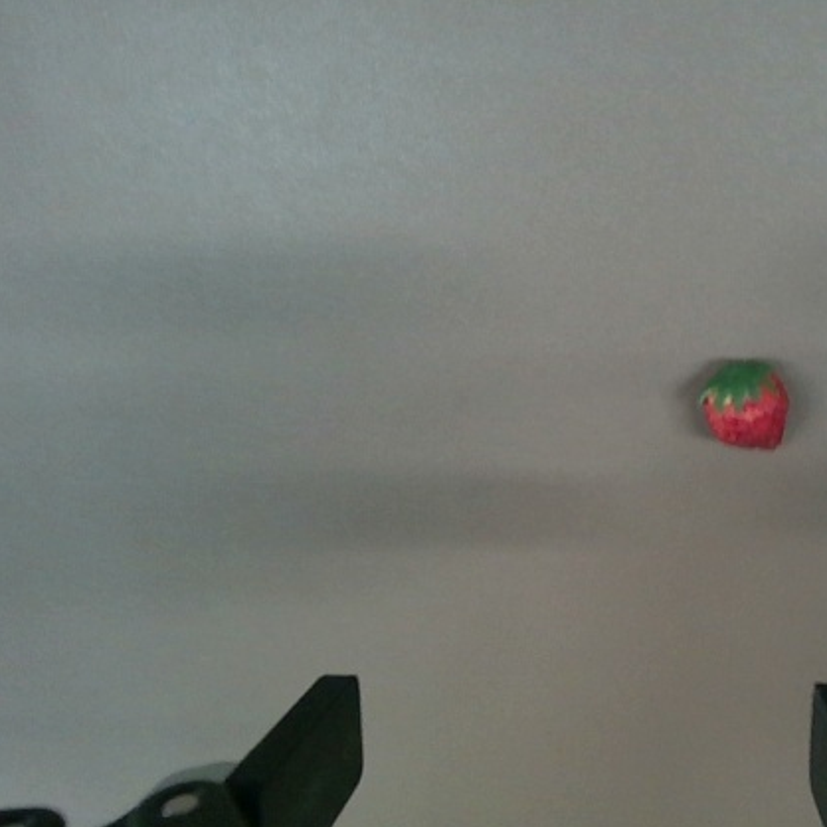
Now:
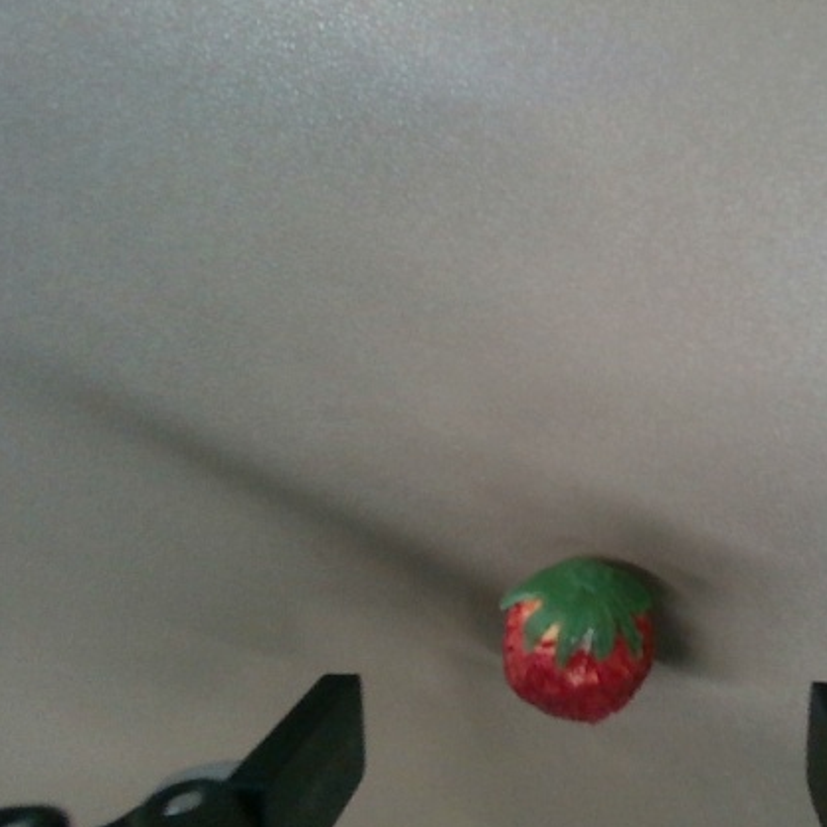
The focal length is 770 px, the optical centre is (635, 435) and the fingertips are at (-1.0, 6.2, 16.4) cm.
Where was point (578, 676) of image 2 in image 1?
[749, 414]
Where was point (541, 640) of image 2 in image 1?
[724, 405]
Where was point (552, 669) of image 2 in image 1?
[736, 417]
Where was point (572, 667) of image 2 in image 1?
[745, 411]
